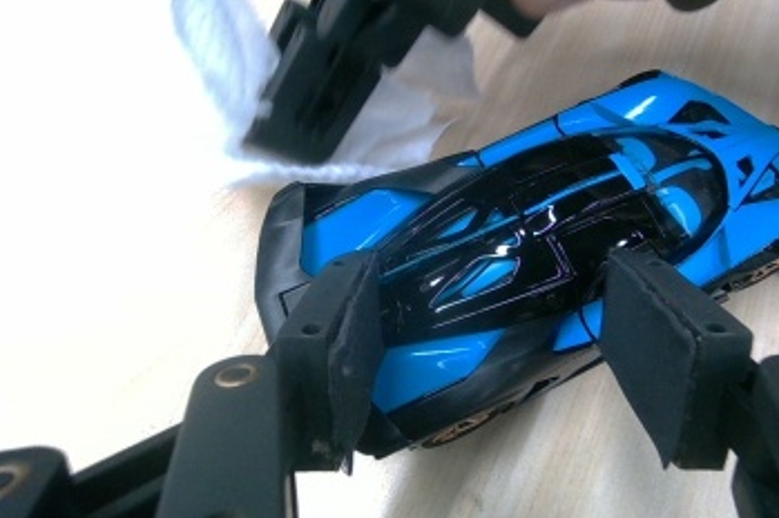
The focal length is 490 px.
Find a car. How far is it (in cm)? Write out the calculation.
Position in the image: (652, 173)
Edge pixels: (503, 138), (577, 373)
Size in the image = sqrt((577 - 503)^2 + (373 - 138)^2) = 246 px
True size: about 5.5 cm
Depth = focal length * true size / size in the image = 490 * 5.5 / 246 = 11.0 cm
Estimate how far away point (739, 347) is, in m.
0.06
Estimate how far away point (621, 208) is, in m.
0.10
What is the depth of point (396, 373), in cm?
8.9
